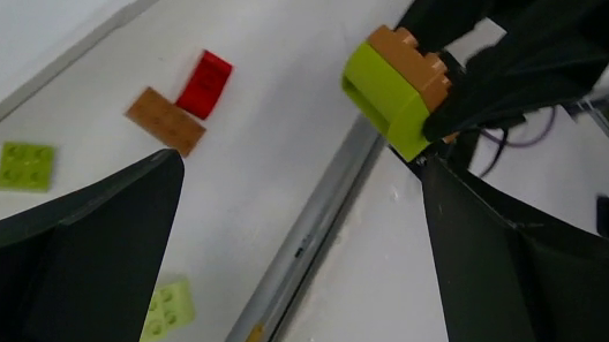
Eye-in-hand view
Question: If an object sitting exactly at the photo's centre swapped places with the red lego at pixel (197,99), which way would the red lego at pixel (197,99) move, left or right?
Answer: right

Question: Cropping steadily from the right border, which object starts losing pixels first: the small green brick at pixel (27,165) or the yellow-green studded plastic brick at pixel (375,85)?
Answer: the yellow-green studded plastic brick

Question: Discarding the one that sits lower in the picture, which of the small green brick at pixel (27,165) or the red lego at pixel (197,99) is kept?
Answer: the red lego

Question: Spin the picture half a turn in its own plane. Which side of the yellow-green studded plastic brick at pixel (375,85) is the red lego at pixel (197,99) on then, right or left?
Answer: right

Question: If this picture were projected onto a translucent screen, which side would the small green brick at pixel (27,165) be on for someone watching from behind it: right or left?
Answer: right

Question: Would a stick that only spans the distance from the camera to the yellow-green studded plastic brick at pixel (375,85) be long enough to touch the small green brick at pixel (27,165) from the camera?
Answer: no

